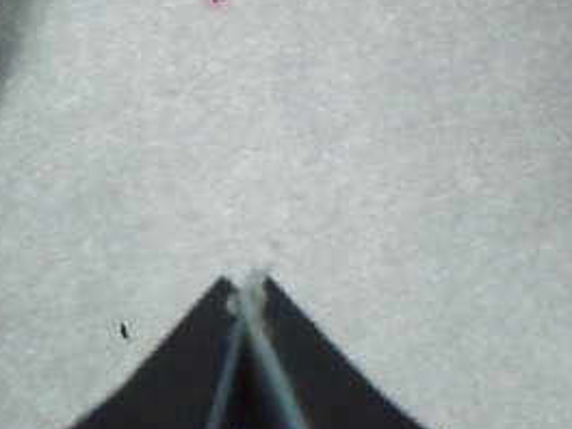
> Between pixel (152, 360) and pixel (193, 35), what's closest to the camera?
Pixel (152, 360)
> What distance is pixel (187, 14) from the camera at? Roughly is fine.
Roughly 38 cm
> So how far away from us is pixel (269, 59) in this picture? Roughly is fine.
Roughly 37 cm
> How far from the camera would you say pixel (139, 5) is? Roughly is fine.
Roughly 38 cm
